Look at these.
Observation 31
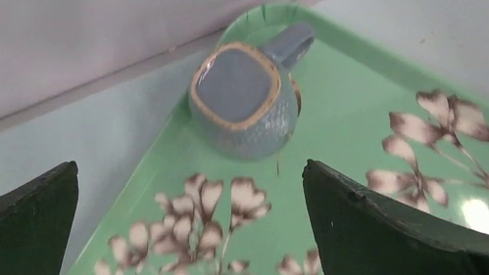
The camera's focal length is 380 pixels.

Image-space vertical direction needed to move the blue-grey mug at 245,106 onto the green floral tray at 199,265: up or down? down
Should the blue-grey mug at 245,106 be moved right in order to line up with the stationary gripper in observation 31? nope
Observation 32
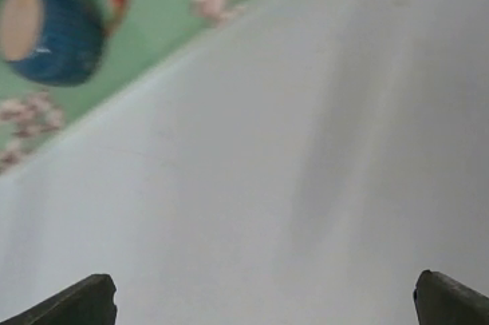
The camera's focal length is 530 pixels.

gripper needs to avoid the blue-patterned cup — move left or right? right
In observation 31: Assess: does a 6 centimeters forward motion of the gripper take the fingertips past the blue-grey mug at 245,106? yep
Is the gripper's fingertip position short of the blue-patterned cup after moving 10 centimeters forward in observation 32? yep
